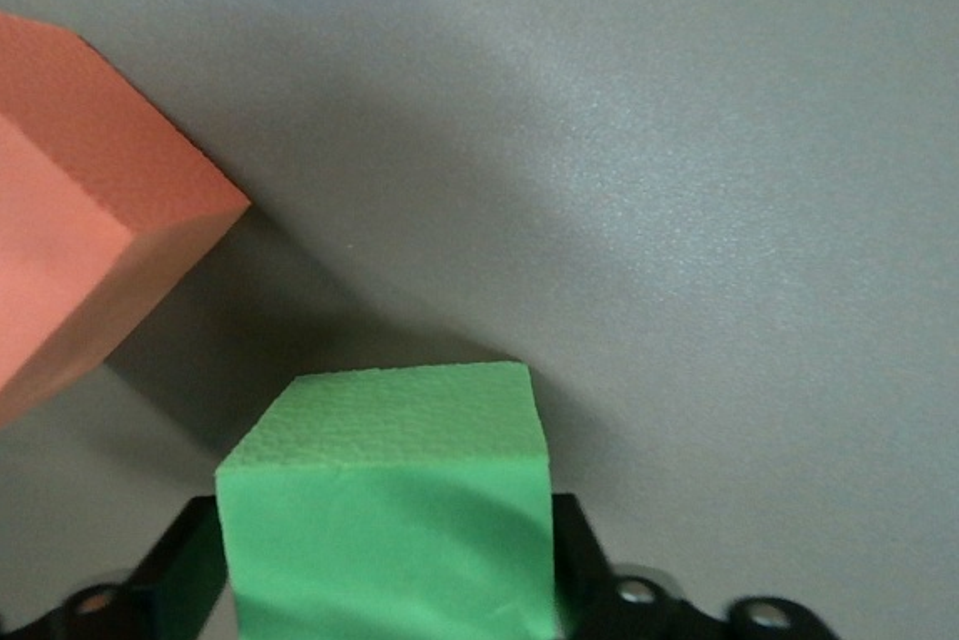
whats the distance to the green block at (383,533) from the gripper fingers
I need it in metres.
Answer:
~0.052 metres
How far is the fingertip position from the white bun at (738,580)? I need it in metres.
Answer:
I can't see the white bun here.
